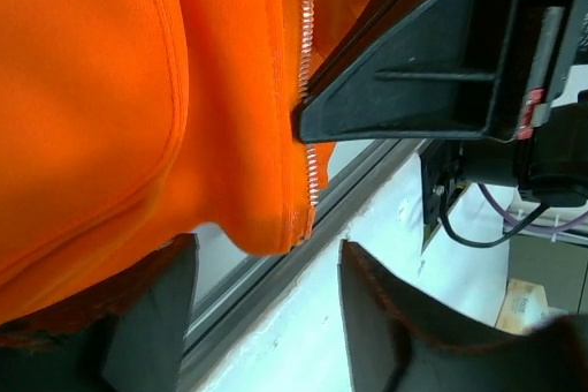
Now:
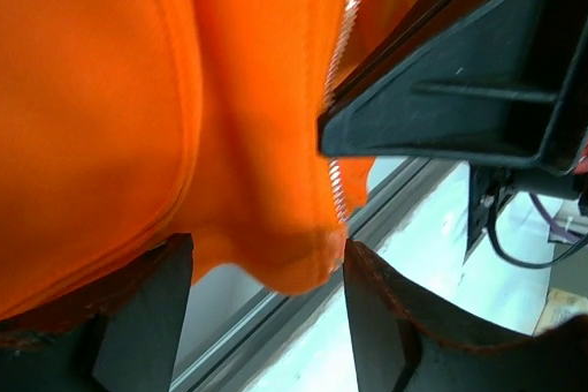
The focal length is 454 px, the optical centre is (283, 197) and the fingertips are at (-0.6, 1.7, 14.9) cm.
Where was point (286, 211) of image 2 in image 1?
[260, 192]
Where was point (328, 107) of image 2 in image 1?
[302, 98]
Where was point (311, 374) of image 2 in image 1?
[287, 342]
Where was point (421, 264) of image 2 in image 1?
[385, 252]
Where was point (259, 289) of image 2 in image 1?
[239, 263]
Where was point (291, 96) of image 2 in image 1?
[262, 86]
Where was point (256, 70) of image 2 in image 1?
[230, 64]
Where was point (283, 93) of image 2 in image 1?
[253, 83]
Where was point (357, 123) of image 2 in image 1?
[329, 111]
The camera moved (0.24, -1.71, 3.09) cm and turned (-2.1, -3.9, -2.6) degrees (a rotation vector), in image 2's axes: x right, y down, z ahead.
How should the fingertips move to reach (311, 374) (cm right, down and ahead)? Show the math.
Same point in image 1: (287, 342)
Lens distortion: small
With the camera's turn undone = (287, 342) rotated by (2.1, 3.9, 2.6) degrees = (312, 325)
Shift in y = 325 - 374 = -49 px
Pixels from centre = 325 - 197 = 128 px
Depth = (focal length * move down - pixels from centre * move ahead) / shift = (454 * (-1.71) - 128 * 3.09) / (-49) = (-776.34 - 395.52) / (-49) = -1171.86 / (-49) = 23.9 cm
Right of the camera = (x - centre x) * depth / focal length = (311 - 283) * 23.9 / 454 = 1.5 cm
Down from the camera = (y - centre y) * depth / focal length = (374 - 197) * 23.9 / 454 = 9.3 cm
From the fingertips = (right, down, depth) - fingertips = (1.5, 9.3, 23.9) - (-0.6, 1.7, 14.9) = (2.1, 7.6, 9.0) cm
Is that point where the fingertips would close? no
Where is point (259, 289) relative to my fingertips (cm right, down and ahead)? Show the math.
Same point in image 1: (239, 263)
Lens distortion: small
With the camera's turn undone = (239, 263) rotated by (2.1, 3.9, 2.6) degrees = (268, 244)
Shift in y = 244 - 289 = -45 px
Pixels from centre = 244 - 197 = 47 px
Depth = (focal length * move down - pixels from centre * move ahead) / shift = (454 * (-1.71) - 47 * 3.09) / (-45) = (-776.34 - 145.23) / (-45) = -921.57 / (-45) = 20.5 cm
Right of the camera = (x - centre x) * depth / focal length = (259 - 283) * 20.5 / 454 = -1.1 cm
Down from the camera = (y - centre y) * depth / focal length = (289 - 197) * 20.5 / 454 = 4.2 cm
From the fingertips = (right, down, depth) - fingertips = (-1.1, 4.2, 20.5) - (-0.6, 1.7, 14.9) = (-0.5, 2.5, 5.6) cm
Is that point where the fingertips would close? no
